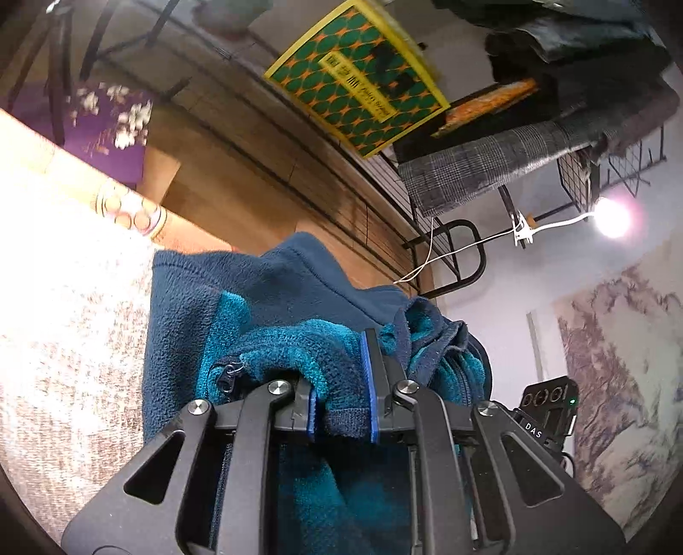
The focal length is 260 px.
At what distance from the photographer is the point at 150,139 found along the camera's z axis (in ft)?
1.341

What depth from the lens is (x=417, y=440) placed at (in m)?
0.054

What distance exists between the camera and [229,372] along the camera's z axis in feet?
0.274

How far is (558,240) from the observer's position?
0.910m

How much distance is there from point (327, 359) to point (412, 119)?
56.7 centimetres

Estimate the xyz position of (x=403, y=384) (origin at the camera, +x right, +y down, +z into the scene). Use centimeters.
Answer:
(2.0, 3.7, 7.8)

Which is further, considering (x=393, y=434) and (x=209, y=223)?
(x=209, y=223)

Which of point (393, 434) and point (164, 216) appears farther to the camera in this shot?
point (164, 216)

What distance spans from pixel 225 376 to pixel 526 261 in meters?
1.312

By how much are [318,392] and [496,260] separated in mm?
1319

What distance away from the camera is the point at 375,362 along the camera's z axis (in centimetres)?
9.0

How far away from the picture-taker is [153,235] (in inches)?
5.03

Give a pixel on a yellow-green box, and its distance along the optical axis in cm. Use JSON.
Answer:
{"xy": [354, 81], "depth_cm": 40.5}

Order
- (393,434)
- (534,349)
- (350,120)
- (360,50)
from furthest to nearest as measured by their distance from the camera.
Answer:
(534,349), (350,120), (360,50), (393,434)

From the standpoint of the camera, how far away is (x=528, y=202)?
3.460 ft

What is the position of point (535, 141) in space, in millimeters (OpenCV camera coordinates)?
(398, -266, 374)

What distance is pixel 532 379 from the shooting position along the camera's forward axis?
30.19 inches

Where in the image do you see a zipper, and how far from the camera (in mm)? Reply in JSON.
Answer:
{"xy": [226, 376], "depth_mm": 83}

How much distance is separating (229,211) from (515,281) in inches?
46.65
